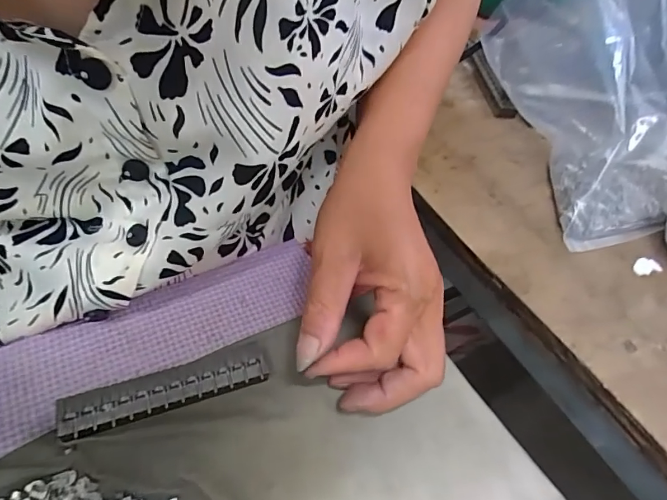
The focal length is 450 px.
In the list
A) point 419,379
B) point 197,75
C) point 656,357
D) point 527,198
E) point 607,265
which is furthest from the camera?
point 527,198

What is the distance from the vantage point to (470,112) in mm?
388

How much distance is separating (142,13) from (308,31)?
0.223 feet

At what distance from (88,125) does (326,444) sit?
0.185 meters

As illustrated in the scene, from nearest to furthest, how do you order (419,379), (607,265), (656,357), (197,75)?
1. (197,75)
2. (419,379)
3. (656,357)
4. (607,265)

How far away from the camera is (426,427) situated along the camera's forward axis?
0.236m

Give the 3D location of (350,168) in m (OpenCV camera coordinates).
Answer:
(0.009, -0.044, 0.241)

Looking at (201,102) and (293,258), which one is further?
(293,258)

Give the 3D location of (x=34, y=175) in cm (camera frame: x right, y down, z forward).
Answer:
(-13.5, -3.4, 19.5)

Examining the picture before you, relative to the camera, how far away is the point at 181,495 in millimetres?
194

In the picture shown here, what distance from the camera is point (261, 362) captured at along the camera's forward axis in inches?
9.15

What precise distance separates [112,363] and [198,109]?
0.140 m

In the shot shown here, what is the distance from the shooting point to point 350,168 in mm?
241

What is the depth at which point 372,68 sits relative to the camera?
251 millimetres

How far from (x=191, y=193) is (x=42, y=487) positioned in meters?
0.144

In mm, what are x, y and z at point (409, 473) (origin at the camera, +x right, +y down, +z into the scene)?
(37, 110, 221)

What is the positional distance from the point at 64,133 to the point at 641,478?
351 mm

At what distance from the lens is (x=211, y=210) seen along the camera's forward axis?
0.213 m

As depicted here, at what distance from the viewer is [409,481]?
0.219 meters

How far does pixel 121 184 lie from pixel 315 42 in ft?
0.379

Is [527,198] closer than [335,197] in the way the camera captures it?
No

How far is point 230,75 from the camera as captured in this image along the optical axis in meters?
0.185

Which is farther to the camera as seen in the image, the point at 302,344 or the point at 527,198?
the point at 527,198
